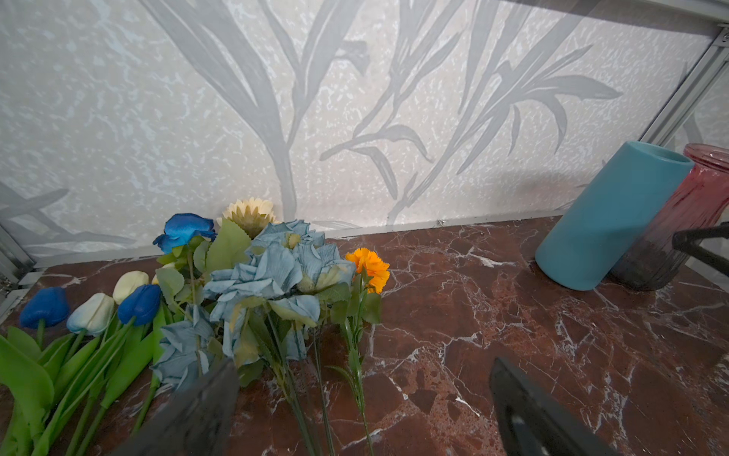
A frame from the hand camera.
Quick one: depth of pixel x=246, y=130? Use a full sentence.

Pixel x=246, y=130 is at a depth of 0.371 m.

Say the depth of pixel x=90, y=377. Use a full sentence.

The range from the camera to pixel x=90, y=377 is 0.236 m.

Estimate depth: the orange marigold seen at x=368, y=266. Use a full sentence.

The distance from the camera to the orange marigold seen at x=368, y=266 is 0.350 m.

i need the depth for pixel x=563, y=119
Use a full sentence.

From where the picture was taken, pixel x=563, y=119 is about 0.517 m away.

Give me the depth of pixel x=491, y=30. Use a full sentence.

The estimated depth of pixel x=491, y=30 from the camera is 0.383 m.

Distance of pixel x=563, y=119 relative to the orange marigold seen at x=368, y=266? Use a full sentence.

The real-world distance between the orange marigold seen at x=368, y=266 and pixel x=563, y=119 is approximately 0.501 m.

